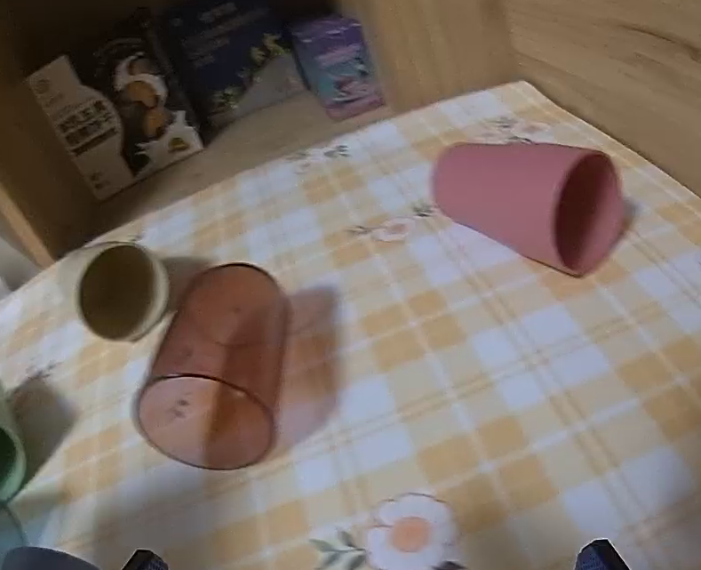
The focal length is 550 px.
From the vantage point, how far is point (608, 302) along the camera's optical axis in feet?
0.906

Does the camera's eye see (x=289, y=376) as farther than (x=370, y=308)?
No

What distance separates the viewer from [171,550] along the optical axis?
23.4cm

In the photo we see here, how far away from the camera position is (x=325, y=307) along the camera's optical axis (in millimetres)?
341

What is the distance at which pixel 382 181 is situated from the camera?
0.448 metres

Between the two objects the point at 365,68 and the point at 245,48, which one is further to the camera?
the point at 245,48

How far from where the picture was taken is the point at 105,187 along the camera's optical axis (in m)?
0.725

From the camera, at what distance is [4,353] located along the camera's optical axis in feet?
1.500

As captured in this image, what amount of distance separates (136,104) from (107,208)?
0.479ft

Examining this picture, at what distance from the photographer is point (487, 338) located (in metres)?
0.282

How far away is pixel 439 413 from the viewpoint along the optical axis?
253 millimetres

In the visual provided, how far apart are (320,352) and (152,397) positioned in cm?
10.3

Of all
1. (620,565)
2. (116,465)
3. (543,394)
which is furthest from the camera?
(116,465)

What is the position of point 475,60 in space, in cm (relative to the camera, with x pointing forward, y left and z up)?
(53.9, -12.6, 24.2)

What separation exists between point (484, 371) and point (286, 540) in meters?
0.125

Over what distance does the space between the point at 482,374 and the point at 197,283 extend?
159 mm

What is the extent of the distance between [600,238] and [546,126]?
191 mm

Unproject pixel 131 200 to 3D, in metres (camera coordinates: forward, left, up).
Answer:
(0.685, 0.285, 0.122)

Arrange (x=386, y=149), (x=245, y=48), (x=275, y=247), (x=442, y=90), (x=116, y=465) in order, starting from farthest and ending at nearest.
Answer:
(x=245, y=48) > (x=442, y=90) > (x=386, y=149) > (x=275, y=247) > (x=116, y=465)

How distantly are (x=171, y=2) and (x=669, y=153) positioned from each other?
2.307 feet

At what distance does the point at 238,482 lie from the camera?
0.838ft

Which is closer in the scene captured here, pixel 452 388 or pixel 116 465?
pixel 452 388

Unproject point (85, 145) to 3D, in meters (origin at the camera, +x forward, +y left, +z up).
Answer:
(0.683, 0.358, 0.209)
